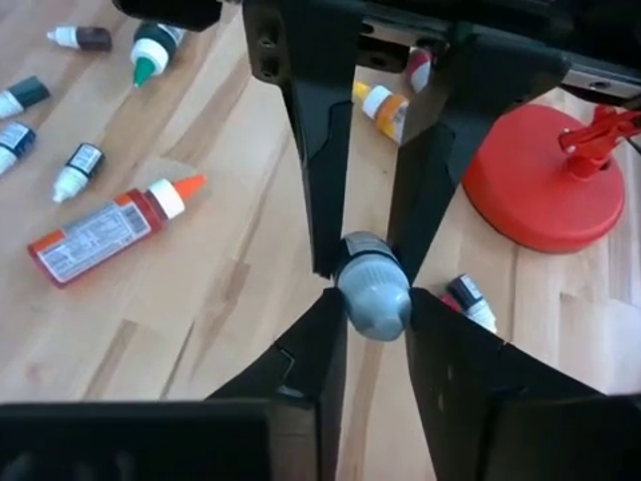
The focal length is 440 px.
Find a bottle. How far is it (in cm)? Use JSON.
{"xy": [79, 246], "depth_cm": 27.3}
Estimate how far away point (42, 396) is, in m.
0.261
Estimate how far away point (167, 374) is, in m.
0.278
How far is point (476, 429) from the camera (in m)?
0.070
